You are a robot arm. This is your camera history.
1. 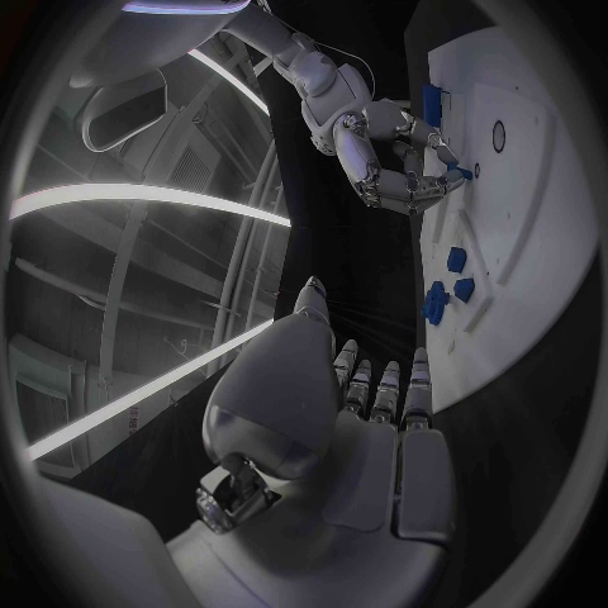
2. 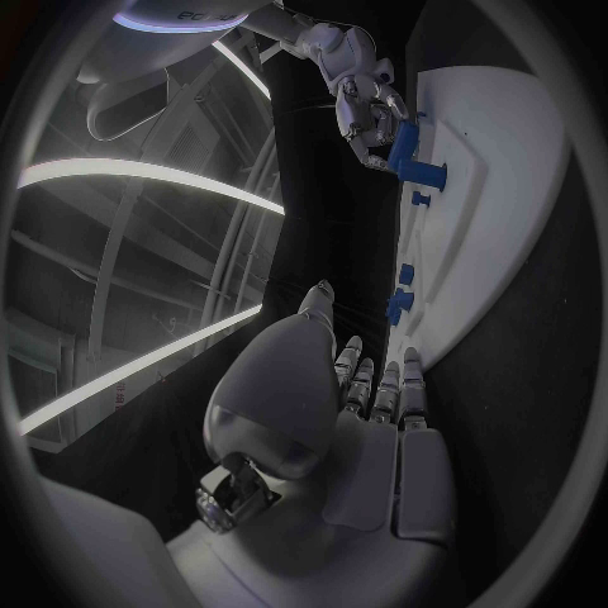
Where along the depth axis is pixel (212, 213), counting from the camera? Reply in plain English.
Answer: I'd estimate 7.5 feet.
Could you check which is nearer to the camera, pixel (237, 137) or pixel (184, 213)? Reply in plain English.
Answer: Pixel (184, 213) is in front.
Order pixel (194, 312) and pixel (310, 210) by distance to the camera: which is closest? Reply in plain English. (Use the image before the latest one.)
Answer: Going with pixel (310, 210).
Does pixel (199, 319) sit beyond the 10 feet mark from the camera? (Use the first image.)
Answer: No.
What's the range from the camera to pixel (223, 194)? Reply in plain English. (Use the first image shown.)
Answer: Somewhere near 8.0 feet.
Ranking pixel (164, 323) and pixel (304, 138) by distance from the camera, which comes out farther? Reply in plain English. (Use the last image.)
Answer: Pixel (164, 323), I'd say.
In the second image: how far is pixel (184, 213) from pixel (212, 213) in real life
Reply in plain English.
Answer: My estimate is 1.6 feet.
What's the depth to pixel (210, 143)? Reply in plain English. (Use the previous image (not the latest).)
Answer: 6.6 feet or so.
